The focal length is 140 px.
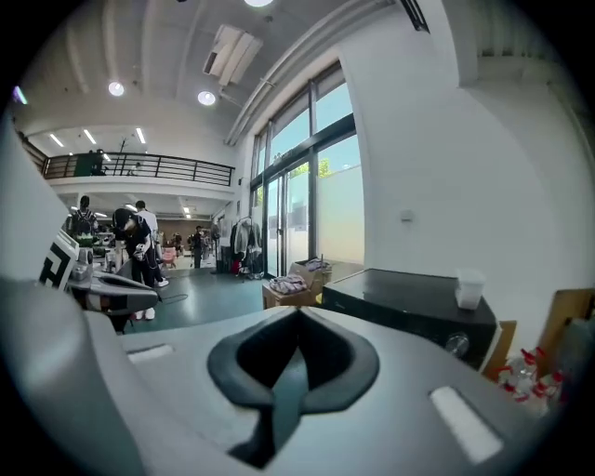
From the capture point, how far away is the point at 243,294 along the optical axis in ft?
7.73

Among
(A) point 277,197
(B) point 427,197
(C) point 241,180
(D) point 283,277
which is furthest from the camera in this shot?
(C) point 241,180

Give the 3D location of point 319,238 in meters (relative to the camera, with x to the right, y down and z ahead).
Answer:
(0.301, -0.002, 2.076)

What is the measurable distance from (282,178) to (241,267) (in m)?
2.29

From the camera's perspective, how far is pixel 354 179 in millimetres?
1592

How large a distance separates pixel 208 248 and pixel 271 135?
4.74m

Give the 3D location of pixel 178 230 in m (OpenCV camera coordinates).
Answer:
(-5.581, -0.393, 5.265)

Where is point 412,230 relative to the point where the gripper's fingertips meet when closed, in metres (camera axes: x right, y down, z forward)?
(0.887, -0.119, 0.810)

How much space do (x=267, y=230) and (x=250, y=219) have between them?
469 millimetres

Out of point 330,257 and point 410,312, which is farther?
point 330,257

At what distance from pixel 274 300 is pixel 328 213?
133.0cm

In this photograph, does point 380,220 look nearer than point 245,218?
Yes

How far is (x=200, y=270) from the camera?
3.94 meters

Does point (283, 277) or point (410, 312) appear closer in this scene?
point (410, 312)

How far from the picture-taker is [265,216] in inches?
131.30

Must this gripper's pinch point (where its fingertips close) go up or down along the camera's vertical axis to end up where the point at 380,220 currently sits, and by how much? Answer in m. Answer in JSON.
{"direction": "up", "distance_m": 0.208}

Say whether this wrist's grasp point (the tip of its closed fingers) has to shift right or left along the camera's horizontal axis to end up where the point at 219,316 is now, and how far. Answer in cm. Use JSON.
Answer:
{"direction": "left", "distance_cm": 104.9}

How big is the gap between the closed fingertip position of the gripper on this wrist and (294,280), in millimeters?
1467

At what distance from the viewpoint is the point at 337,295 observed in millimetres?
496

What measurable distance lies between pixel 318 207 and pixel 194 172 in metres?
4.50

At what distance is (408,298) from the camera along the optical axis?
368 millimetres

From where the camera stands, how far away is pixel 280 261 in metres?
2.83

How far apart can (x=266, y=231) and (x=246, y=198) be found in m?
1.48

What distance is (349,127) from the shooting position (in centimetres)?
152.3

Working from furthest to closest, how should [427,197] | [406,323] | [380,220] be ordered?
[380,220], [427,197], [406,323]

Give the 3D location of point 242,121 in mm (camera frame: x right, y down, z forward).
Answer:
(-1835, -3779, 3542)

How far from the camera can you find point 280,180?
2.81 m
